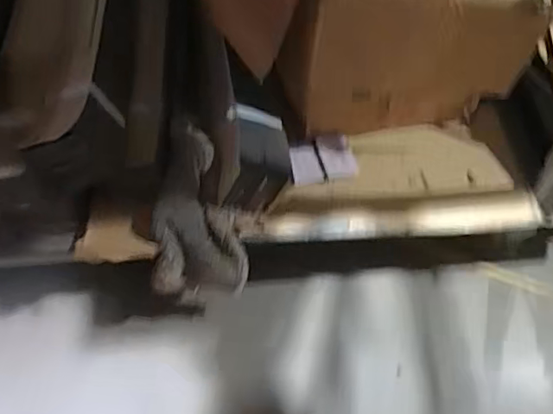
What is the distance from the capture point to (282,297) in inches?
35.43

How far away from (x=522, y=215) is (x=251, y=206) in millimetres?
404

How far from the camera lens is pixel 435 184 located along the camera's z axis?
32.45 inches

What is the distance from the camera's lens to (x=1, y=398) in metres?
0.83

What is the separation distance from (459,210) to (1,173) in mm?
621

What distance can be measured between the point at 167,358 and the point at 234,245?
0.26m

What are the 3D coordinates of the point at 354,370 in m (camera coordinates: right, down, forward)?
(0.126, 0.264, 0.853)

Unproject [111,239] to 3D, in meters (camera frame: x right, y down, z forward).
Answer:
(-0.226, 0.045, 0.742)

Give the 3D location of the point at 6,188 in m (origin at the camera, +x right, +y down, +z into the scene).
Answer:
(-0.321, -0.022, 0.648)

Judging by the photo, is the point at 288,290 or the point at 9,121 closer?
the point at 9,121

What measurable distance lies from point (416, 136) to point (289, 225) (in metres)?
0.28

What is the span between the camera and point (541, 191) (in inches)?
31.25

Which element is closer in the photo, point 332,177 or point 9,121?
point 9,121

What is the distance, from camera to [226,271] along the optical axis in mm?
752

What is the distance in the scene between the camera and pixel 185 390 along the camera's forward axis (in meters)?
0.84

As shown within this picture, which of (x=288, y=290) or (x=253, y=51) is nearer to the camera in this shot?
(x=253, y=51)

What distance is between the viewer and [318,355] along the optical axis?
86.9 centimetres

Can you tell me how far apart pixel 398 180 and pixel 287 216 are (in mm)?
189

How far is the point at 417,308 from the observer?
0.87 metres

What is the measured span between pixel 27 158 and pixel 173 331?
38.2 cm

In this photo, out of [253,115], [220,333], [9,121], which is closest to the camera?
[9,121]

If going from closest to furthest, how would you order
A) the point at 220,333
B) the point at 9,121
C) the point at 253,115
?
the point at 9,121 → the point at 253,115 → the point at 220,333

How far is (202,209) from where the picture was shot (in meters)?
0.73
